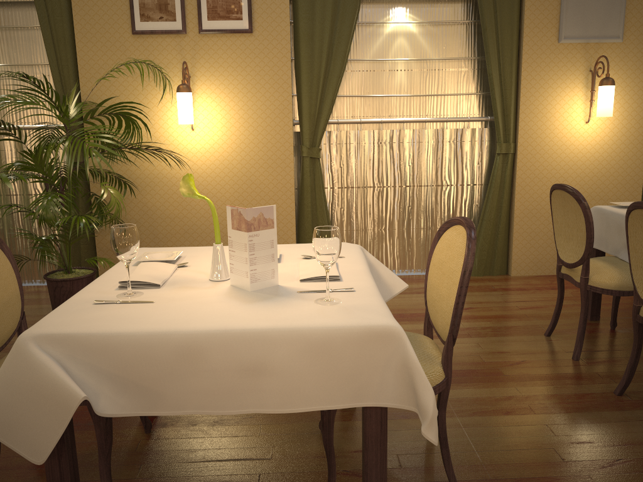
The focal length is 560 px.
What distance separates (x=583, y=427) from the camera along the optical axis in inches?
93.6

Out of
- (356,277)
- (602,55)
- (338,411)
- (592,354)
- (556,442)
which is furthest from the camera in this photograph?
(602,55)

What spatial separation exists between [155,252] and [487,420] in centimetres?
161

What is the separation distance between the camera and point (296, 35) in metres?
4.39

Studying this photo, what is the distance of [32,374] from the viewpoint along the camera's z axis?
1.43m

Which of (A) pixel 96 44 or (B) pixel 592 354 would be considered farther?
(A) pixel 96 44

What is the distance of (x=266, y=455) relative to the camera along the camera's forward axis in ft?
7.28

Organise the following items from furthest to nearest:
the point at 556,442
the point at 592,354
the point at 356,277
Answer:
the point at 592,354
the point at 556,442
the point at 356,277

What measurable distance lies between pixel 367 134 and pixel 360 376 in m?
3.42

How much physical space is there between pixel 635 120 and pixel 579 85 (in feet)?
1.87

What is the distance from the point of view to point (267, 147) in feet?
14.7

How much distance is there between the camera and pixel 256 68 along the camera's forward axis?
172 inches

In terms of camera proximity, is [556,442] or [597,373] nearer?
[556,442]

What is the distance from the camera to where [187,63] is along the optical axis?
434 cm

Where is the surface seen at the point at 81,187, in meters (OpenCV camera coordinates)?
(-1.95, -0.43, 4.52)

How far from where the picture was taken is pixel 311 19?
4337 mm

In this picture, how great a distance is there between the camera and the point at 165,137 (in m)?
4.45

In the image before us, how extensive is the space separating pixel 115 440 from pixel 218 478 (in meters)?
0.56

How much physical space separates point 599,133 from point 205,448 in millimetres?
3993

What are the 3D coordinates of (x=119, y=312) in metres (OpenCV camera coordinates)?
(-0.59, 0.21, 1.63)

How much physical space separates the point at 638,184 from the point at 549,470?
3.43m

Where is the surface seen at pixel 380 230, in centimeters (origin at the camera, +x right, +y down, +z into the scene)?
(51, -10, 484)

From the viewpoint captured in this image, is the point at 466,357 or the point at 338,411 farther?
the point at 466,357
